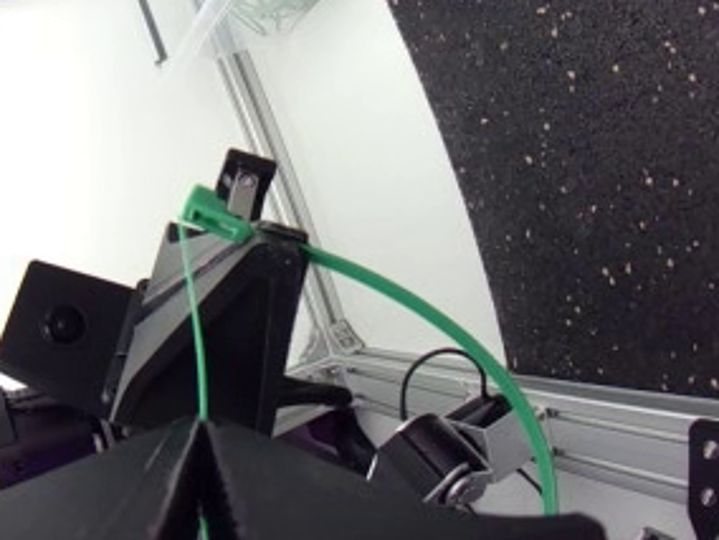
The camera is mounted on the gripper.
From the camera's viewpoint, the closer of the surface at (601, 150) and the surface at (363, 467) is the surface at (601, 150).
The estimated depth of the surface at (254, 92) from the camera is 81.4 centimeters.
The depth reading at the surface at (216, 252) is 13.1 centimeters.
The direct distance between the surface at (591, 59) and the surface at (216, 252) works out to 33.5 centimeters.
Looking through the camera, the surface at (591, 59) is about 36.1 centimeters away.
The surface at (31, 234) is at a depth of 68.1 centimeters.
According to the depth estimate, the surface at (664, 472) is 38.9 centimeters from the camera.
